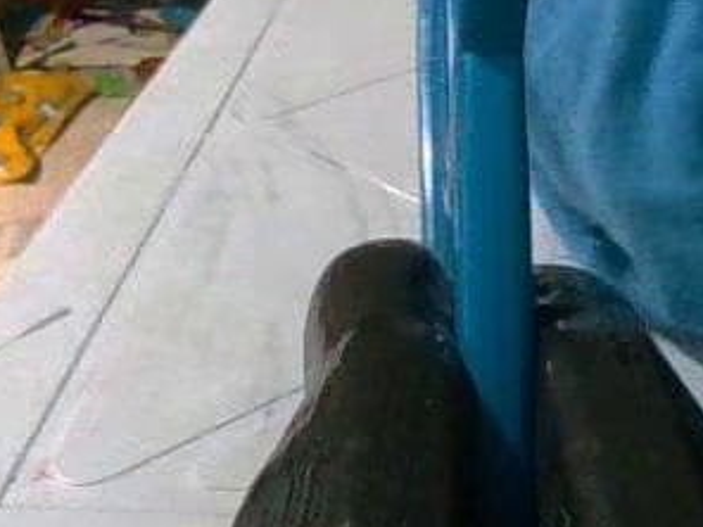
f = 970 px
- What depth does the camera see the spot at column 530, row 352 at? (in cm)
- About 7.5 cm
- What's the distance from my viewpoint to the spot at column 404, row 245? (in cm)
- About 9.1 cm
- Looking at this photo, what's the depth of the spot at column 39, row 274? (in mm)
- About 225 mm
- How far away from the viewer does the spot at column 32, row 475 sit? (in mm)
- About 174 mm
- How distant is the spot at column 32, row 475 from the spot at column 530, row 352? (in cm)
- About 12.5 cm
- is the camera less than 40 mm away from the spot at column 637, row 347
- No
